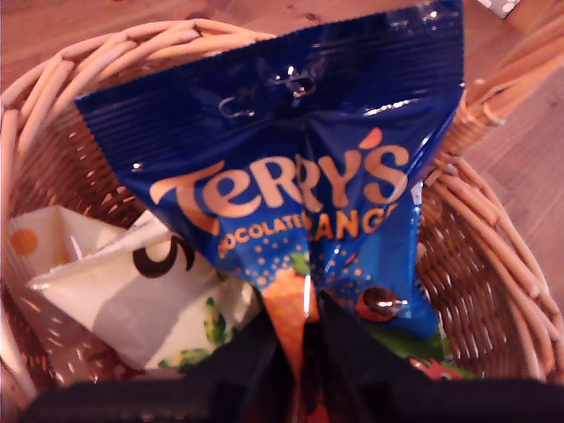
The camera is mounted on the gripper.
How much more distant from the viewpoint is the point at (373, 306) than the point at (148, 114), in centimetres? Format: JSON -> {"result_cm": 3.0}
Determine whether the point at (538, 312) is positioned farther from the camera than the point at (205, 230). Format: JSON -> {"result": true}
How far from the camera would you say the point at (261, 13) is, in centimetres? Format: JSON -> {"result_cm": 34.7}
nearer the camera? the point at (10, 20) or the point at (196, 85)
Format: JSON -> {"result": "point at (196, 85)"}
How distant is the point at (538, 312) from the point at (373, 306), in centimetres? Format: JSON -> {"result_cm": 5.8}
